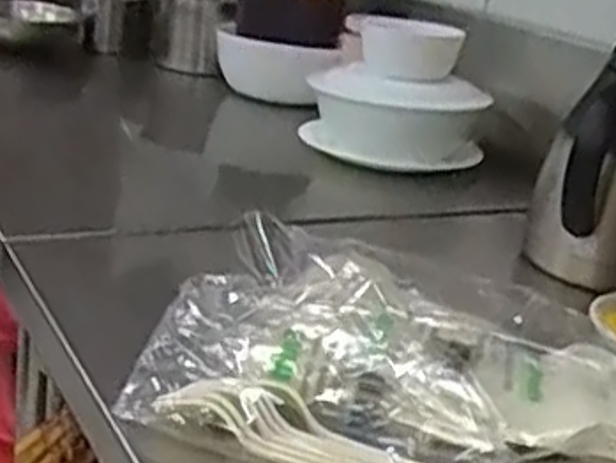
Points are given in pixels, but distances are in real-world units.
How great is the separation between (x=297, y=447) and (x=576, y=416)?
0.529ft

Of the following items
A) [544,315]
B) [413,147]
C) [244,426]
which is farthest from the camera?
[413,147]

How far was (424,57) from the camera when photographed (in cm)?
97.6

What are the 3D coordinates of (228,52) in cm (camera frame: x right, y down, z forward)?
(-9.7, -21.9, 123.3)

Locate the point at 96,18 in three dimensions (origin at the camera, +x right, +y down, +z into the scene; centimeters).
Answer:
(-29.0, -29.1, 137.5)

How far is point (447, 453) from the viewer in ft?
1.730

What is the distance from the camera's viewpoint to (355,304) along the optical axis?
61.3 centimetres

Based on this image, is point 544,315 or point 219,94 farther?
point 219,94

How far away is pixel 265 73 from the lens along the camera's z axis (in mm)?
1241

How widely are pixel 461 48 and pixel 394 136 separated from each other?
0.108 meters

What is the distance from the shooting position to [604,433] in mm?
555

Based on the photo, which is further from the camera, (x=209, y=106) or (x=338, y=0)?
(x=209, y=106)

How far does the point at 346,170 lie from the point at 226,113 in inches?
10.74

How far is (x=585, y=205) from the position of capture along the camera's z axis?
76.4 centimetres

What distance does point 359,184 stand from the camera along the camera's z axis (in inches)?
42.06

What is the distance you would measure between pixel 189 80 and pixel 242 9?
0.574 feet

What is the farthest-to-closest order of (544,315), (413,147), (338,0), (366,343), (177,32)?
(177,32) > (338,0) > (413,147) > (544,315) > (366,343)

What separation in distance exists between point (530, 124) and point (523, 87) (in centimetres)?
4.6

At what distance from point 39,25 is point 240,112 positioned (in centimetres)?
31.7

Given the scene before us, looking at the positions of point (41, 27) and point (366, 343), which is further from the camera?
point (41, 27)

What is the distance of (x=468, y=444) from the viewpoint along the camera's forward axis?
0.530 m

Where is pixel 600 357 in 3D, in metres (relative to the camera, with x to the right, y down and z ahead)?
(0.178, 0.077, 0.621)

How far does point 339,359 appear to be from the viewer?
0.559 metres
